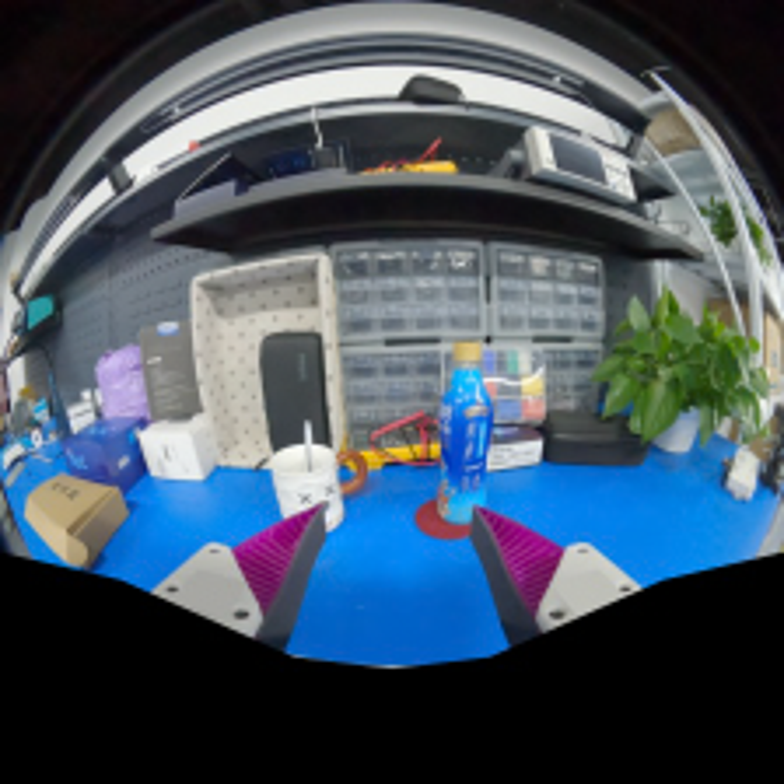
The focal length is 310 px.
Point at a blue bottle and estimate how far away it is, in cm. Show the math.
Position in the image: (463, 425)
Edges: (442, 435), (488, 435)
Apparent size = 488 - 442 = 46 px
Real size: about 5.0 cm
Depth = focal length * real size / apparent size = 310 * 5.0 / 46 = 33.7 cm
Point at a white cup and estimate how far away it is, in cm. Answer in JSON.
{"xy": [306, 481], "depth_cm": 31.4}
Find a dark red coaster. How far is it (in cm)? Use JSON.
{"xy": [435, 523], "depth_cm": 35.9}
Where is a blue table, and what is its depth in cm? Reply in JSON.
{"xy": [393, 589], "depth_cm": 26.1}
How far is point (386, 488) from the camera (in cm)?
44.5
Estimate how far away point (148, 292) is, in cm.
65.5
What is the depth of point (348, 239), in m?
0.649
